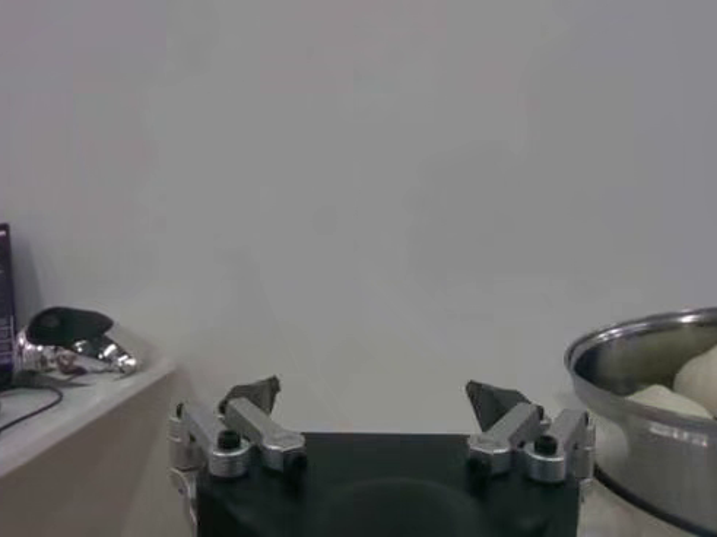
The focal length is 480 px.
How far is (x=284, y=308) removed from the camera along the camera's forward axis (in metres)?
0.742

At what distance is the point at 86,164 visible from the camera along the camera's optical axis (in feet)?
2.492

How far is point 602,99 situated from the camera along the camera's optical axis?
25.79 inches

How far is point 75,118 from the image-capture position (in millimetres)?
755

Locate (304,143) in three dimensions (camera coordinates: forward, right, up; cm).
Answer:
(71.5, -8.1, 18.5)

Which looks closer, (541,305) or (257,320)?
(541,305)

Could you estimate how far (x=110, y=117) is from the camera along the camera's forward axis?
74.8 centimetres

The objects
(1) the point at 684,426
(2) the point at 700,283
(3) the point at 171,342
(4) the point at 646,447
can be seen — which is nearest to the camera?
(1) the point at 684,426

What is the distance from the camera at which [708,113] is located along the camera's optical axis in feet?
2.083

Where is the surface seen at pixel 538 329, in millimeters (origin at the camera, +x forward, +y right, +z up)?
(696, 260, -88)

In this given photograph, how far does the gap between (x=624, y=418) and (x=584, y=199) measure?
425 mm

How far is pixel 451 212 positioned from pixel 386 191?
100 mm

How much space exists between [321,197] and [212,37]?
0.959ft

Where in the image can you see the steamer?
(704, 439)

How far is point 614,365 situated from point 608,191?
29.5 centimetres

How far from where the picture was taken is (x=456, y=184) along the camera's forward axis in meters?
0.693

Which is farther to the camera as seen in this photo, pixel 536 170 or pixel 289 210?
pixel 289 210

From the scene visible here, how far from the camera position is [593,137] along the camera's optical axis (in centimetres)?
66.1
